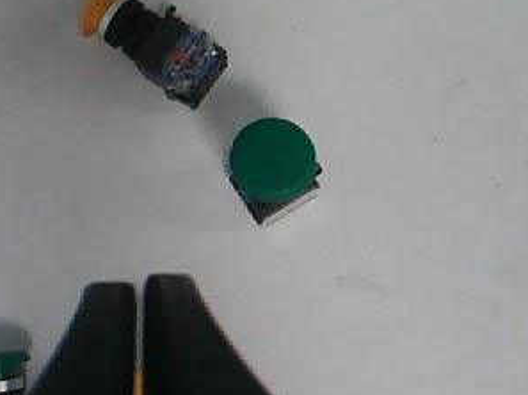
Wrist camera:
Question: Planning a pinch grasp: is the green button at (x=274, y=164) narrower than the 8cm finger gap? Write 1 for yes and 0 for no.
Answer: 1

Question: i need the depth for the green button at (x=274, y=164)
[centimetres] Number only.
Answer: 38.7

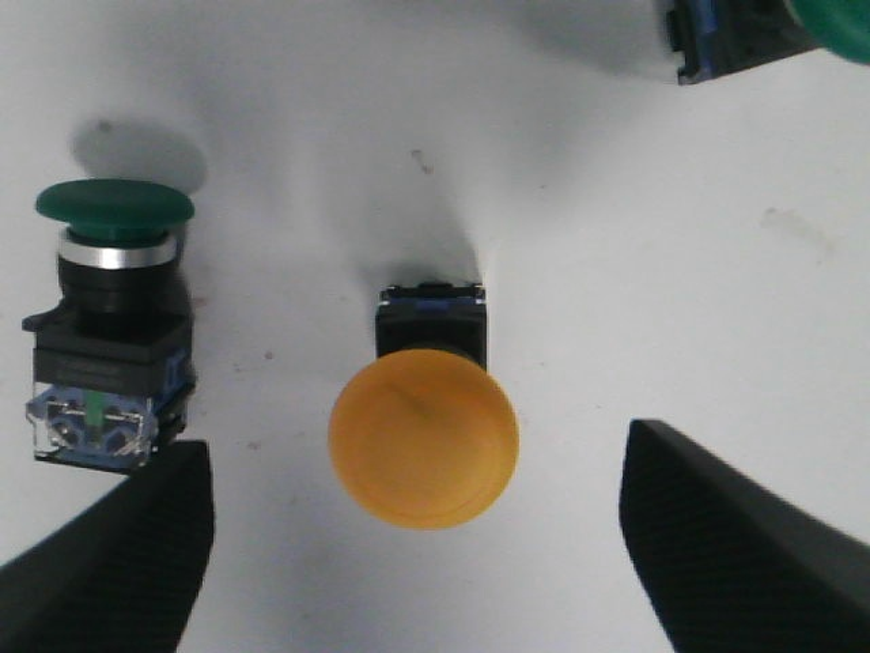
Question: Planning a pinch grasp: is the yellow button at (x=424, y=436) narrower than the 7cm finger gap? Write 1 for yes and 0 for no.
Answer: 1

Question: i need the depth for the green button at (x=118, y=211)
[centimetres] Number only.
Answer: 17.3

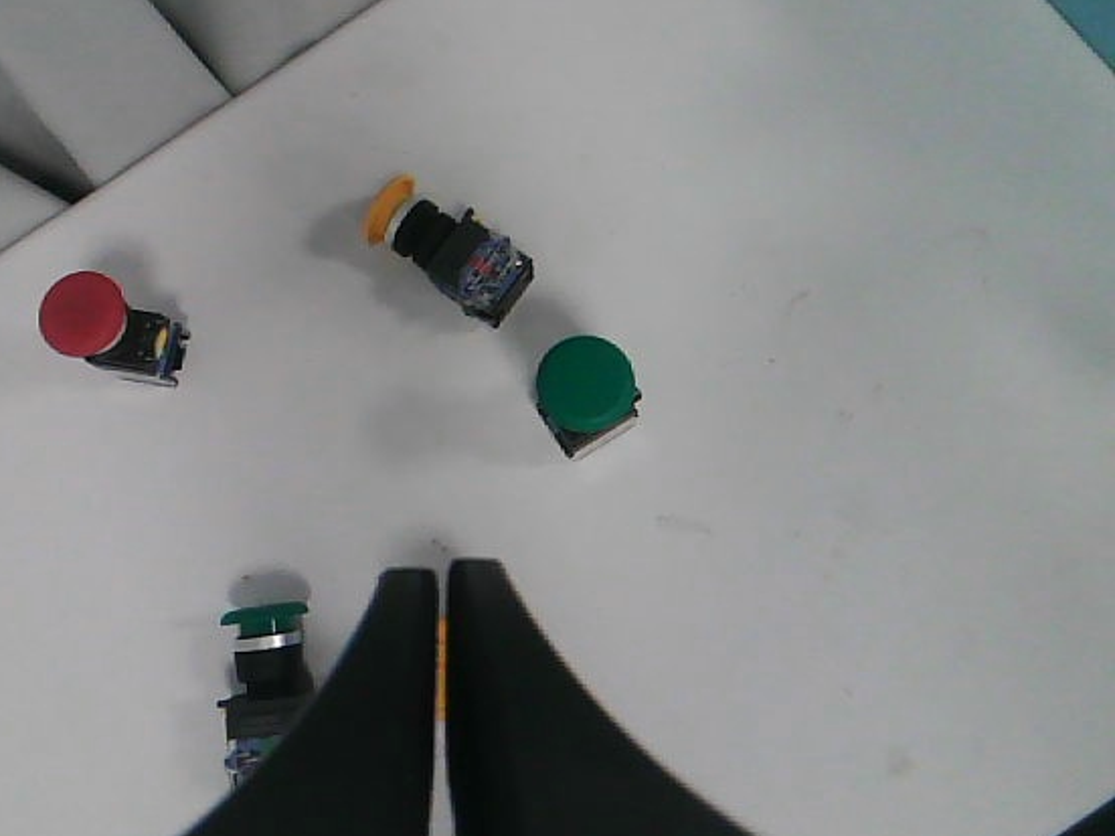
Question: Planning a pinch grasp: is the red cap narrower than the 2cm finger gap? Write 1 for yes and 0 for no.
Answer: 0

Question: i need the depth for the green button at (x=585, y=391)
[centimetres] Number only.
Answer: 38.5

